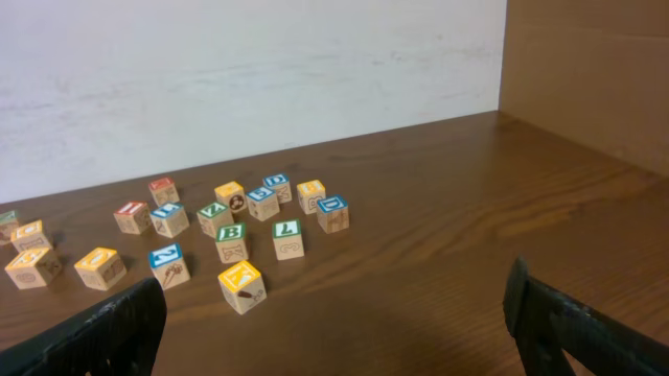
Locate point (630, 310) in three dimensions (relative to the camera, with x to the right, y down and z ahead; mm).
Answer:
(247, 103, 277)

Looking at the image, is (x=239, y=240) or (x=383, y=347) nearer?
(x=383, y=347)

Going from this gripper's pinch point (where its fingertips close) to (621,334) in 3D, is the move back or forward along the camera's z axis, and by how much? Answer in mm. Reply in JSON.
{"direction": "back", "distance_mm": 34}

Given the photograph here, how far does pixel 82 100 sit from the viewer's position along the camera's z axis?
50.2cm

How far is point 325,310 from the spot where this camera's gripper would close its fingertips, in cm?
22.2

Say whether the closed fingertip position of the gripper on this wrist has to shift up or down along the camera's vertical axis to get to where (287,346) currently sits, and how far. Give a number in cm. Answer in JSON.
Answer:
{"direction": "down", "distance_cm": 9.5}

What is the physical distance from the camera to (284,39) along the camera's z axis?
0.55 meters

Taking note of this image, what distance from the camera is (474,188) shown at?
464 millimetres

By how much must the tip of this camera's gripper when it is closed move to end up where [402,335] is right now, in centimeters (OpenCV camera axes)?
(5.9, 8.7, 18.0)

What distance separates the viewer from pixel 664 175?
0.45 meters

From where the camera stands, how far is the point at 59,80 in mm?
483

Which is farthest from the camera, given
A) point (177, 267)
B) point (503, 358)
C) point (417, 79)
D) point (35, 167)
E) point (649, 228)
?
point (417, 79)

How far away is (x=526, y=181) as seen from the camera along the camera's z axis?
0.47 metres

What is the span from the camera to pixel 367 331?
0.920ft

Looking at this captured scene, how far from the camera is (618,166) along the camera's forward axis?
48.3cm

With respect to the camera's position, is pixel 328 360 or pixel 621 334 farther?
pixel 328 360

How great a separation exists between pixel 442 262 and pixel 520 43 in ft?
1.72

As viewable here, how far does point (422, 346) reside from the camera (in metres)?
0.27

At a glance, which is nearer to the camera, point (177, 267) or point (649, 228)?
point (177, 267)

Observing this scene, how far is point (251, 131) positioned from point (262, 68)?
10.9 centimetres

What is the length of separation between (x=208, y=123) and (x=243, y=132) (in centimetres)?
5.8

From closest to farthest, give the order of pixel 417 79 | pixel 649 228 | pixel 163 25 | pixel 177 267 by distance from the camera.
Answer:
1. pixel 177 267
2. pixel 649 228
3. pixel 163 25
4. pixel 417 79

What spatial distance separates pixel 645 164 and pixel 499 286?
14.31 inches

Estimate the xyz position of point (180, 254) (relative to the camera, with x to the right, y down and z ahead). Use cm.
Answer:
(-15.2, 6.9, 34.1)

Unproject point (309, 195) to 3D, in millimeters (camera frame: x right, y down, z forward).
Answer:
(-27, 12, 428)

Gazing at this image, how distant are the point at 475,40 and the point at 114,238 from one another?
69.4 cm

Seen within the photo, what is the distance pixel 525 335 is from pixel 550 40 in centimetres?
66.6
